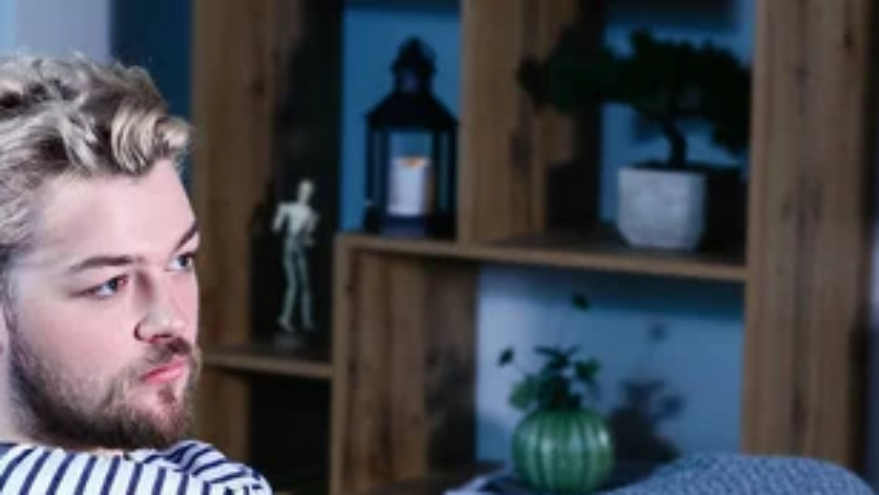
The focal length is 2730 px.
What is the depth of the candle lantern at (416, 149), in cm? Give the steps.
Endpoints: (412, 36), (410, 233)
Real size: about 26.3 cm
Apparent size = sqrt((412 - 410)^2 + (233 - 36)^2) = 197 px
Distance from the camera = focal length * real size / apparent size = 2730 * 26.3 / 197 = 364.5 cm
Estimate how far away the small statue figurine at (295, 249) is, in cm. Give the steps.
Endpoints: (303, 177), (297, 340)
Real size: about 22.9 cm
Apparent size = sqrt((303 - 297)^2 + (340 - 177)^2) = 163 px
Distance from the camera = focal length * real size / apparent size = 2730 * 22.9 / 163 = 383.5 cm
